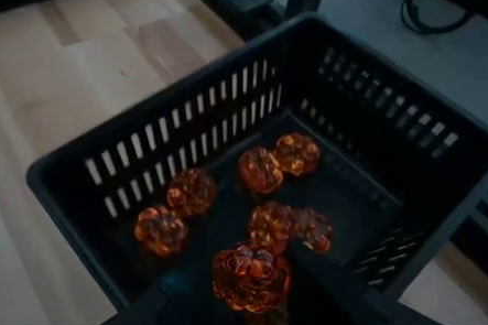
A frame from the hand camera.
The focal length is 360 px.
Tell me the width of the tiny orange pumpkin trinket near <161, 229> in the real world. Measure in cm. About 2.3 centimeters.
